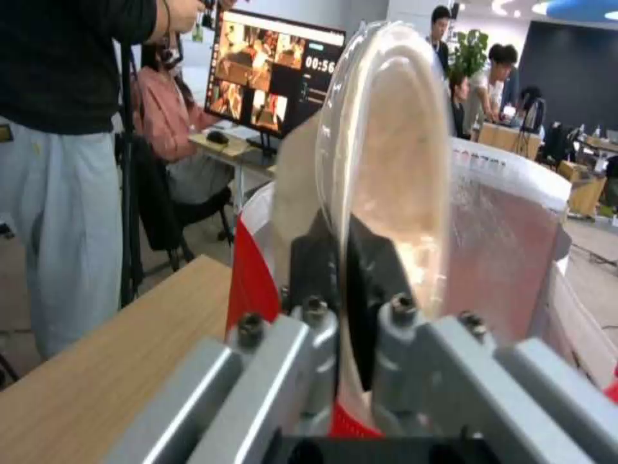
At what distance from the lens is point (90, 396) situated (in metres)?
0.43

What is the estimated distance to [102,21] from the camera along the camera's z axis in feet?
2.38

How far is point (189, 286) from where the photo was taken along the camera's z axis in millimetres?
647

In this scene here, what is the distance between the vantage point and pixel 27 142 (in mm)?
753

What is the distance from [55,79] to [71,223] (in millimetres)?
278

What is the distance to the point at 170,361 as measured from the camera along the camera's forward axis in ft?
1.62

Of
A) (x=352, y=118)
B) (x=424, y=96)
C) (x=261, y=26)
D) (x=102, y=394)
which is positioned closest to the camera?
(x=352, y=118)

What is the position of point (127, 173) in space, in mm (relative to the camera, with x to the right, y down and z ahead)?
(-575, -147, 1012)

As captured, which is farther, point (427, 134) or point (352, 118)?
point (427, 134)

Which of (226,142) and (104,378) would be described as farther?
(226,142)

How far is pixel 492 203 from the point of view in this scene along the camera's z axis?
0.34m

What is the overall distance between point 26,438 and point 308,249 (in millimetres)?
453

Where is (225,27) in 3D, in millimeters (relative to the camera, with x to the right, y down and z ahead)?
(-370, -708, 1438)

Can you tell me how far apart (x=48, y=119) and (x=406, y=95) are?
2.942ft

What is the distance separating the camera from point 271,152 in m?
1.51

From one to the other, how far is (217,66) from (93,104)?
0.75 metres

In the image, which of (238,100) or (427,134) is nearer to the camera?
(427,134)

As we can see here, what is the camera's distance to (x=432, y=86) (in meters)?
0.18

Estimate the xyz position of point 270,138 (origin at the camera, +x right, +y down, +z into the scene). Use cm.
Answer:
(-16.9, -33.7, 149.1)

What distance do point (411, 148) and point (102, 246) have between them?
99.0cm

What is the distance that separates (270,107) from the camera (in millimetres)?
1385

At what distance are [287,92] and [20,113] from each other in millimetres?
877

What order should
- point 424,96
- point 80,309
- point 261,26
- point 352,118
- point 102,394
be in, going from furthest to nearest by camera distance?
1. point 261,26
2. point 80,309
3. point 102,394
4. point 424,96
5. point 352,118
